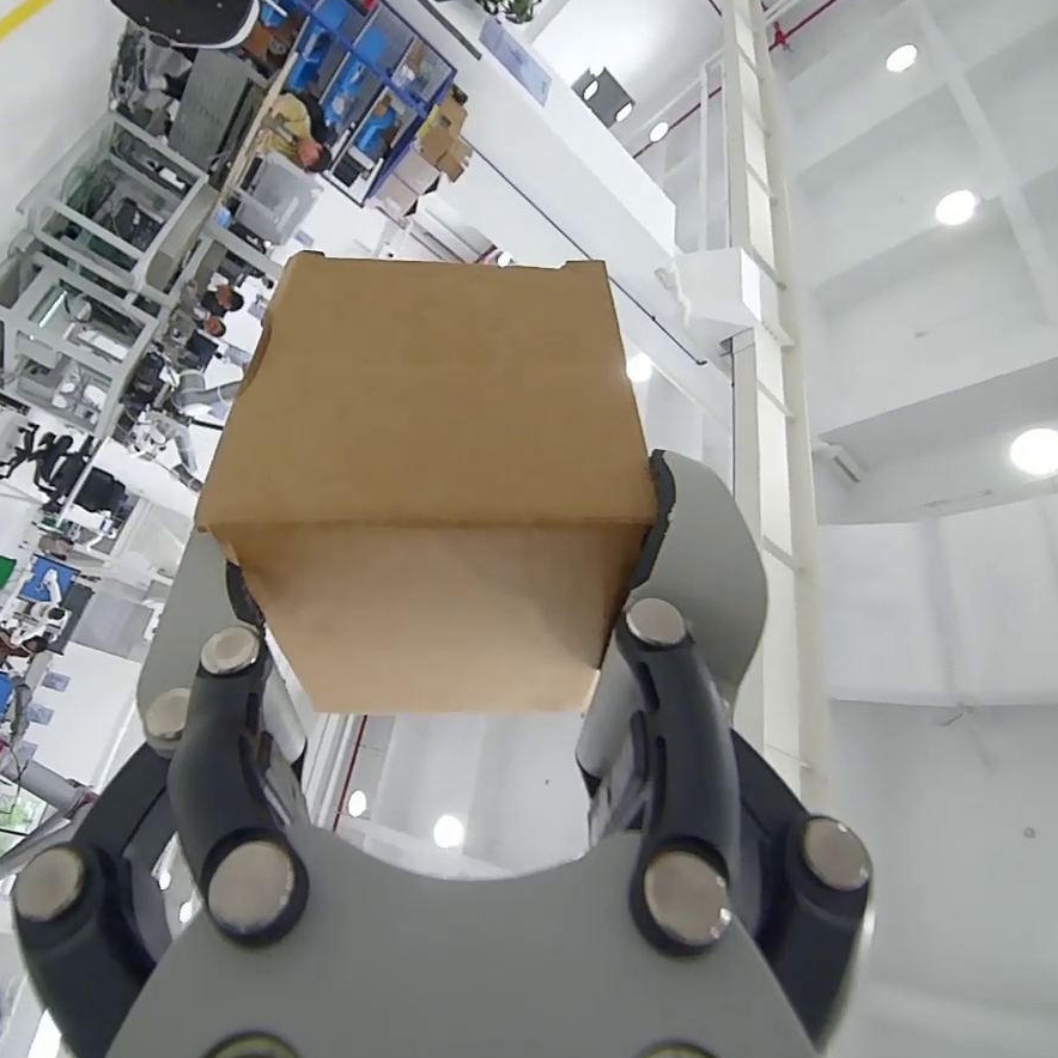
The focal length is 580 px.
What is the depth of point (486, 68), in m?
3.983
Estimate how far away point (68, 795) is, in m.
2.630
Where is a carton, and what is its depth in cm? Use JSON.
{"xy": [419, 403], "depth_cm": 11.3}
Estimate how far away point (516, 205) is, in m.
4.955
